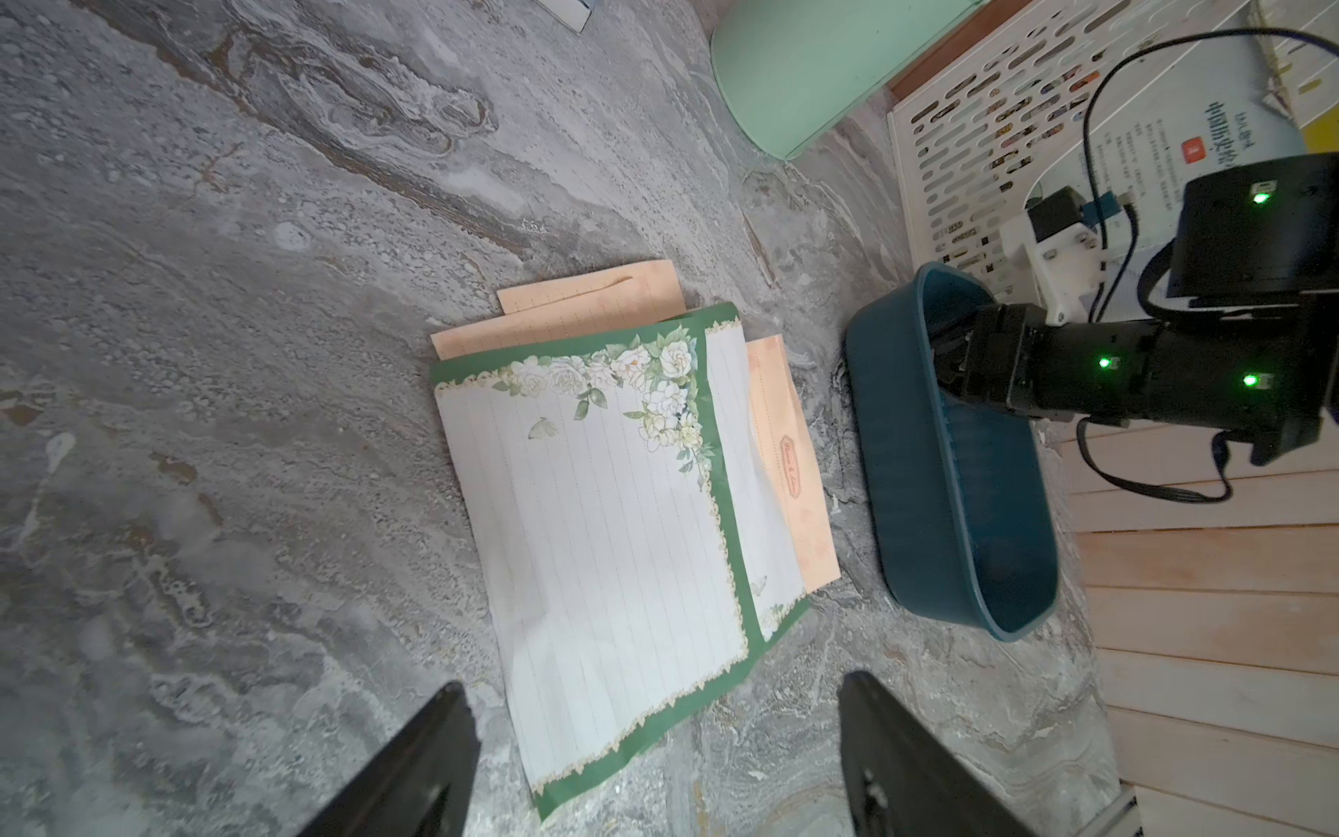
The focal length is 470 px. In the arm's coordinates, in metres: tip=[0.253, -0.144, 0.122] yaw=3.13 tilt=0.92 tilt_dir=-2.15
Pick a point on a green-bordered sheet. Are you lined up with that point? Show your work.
Green-bordered sheet: at (644, 579)
Going straight down, the gripper lands at: (495, 633)
Error right in the picture: about 0.060 m
Error up in the picture: about 0.019 m
Picture right, in the arm's axes = (cos(yaw), sin(yaw)) = (cos(3.13), sin(3.13)) = (-1.000, 0.012)
Picture up, in the arm's axes = (-sin(yaw), cos(yaw)) = (-0.012, -1.000)
Move = error right * picture right + error up * picture up = 0.060 * (-1.000, 0.012) + 0.019 * (-0.012, -1.000) = (-0.060, -0.018) m
Goal = tip + move = (0.253, -0.144) + (-0.060, -0.018) = (0.193, -0.162) m
Length of the move = sqrt((-0.060)^2 + (-0.018)^2) = 0.063 m
Lined up (within 0.02 m)? 0.063 >= 0.02, so no
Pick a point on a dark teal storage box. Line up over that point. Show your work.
Dark teal storage box: at (964, 536)
Going straight down, the gripper lands at: (495, 633)
Error right in the picture: about 0.256 m
Error up in the picture: about 0.040 m
Picture right, in the arm's axes = (cos(yaw), sin(yaw)) = (cos(3.13), sin(3.13)) = (-1.000, 0.012)
Picture up, in the arm's axes = (-sin(yaw), cos(yaw)) = (-0.012, -1.000)
Move = error right * picture right + error up * picture up = 0.256 * (-1.000, 0.012) + 0.040 * (-0.012, -1.000) = (-0.256, -0.037) m
Goal = tip + move = (0.253, -0.144) + (-0.256, -0.037) = (-0.003, -0.181) m
Length of the move = sqrt((-0.256)^2 + (-0.037)^2) = 0.259 m
Lined up already (within 0.02 m)? 0.259 >= 0.02, so no
